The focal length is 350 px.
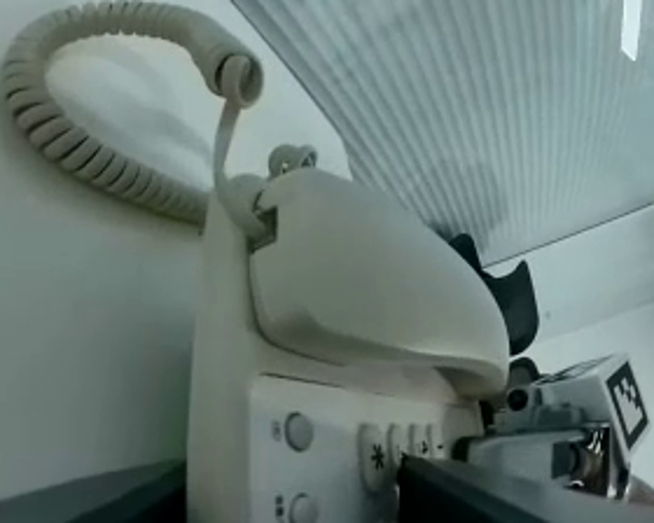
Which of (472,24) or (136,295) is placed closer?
(136,295)

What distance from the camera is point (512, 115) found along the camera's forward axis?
1.919 ft

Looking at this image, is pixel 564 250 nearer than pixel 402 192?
No

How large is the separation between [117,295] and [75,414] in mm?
47

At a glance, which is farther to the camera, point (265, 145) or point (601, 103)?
point (601, 103)

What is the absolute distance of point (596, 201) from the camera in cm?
86.1

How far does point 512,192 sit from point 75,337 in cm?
88.3

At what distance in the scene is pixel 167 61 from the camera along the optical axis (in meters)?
0.193

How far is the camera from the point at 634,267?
1383 millimetres

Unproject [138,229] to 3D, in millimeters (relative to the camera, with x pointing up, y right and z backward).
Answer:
(15, -80, -139)

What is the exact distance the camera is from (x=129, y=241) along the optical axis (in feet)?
0.437

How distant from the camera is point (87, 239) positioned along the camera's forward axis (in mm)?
116

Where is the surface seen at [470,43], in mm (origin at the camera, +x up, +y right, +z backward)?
(318, 207, -458)

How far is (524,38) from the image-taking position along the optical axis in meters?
0.452

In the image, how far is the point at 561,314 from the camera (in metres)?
1.904

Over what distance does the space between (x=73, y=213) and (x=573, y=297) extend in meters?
2.052

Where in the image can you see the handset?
(358, 276)

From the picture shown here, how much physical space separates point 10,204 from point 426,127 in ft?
1.998
